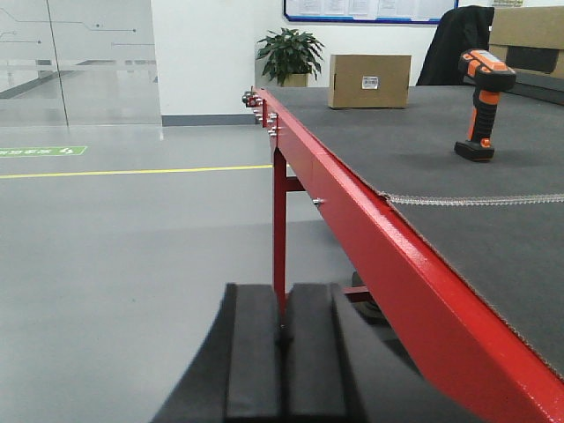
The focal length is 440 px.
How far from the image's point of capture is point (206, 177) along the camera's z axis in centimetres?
292.9

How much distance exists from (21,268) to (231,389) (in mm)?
2074

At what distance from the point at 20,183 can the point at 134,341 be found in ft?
6.06

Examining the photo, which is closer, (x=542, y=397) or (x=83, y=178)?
(x=542, y=397)

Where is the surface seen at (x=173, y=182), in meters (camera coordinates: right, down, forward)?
(-0.699, -0.080, 2.828)

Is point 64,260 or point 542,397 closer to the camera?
point 542,397

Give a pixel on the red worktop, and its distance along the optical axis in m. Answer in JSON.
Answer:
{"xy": [441, 167], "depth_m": 0.740}

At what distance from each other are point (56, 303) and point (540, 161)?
1.59m

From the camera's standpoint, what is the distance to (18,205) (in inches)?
96.11

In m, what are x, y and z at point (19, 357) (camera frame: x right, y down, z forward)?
(-0.804, 0.500, 1.354)

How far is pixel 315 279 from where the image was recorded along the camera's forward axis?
1809 mm

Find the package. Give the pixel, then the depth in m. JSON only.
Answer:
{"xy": [369, 81], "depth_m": 1.033}

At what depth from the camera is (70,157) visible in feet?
10.79

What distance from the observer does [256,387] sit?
0.267 ft

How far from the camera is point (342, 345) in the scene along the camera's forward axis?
3.67 inches

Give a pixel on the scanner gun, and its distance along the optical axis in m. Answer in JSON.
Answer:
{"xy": [482, 104], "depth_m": 0.759}

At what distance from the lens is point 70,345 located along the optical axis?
141.1cm

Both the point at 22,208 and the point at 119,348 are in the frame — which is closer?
the point at 119,348

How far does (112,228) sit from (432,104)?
5.544 feet

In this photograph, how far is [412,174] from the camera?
2.302 feet
